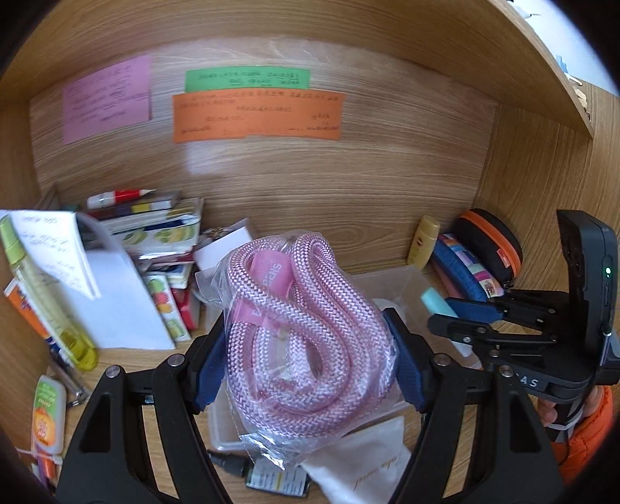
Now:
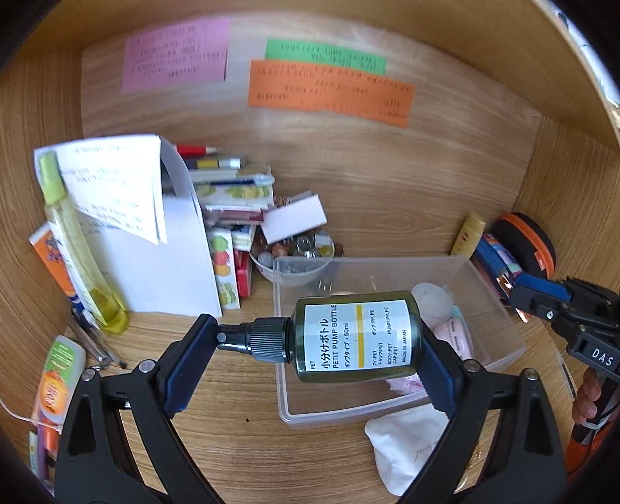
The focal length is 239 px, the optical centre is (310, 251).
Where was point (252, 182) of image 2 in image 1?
[180, 222]
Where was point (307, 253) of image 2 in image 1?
hidden
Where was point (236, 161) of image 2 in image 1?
[167, 202]
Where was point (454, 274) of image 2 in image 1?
[405, 287]
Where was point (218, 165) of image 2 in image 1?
[150, 208]
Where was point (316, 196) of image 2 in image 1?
[244, 227]
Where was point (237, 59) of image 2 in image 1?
[161, 96]
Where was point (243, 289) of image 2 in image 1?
[189, 322]
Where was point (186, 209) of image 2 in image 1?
[117, 261]
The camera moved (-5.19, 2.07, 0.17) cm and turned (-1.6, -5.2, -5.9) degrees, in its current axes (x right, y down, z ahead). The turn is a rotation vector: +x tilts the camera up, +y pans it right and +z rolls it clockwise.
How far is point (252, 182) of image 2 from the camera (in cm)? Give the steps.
Match in image 1: (180, 222)
Lens distortion: too large to triangulate
Depth ≈ 23.2 cm
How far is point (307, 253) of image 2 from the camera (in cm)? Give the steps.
Match in image 1: hidden, so can't triangulate
Depth ≈ 27.7 cm
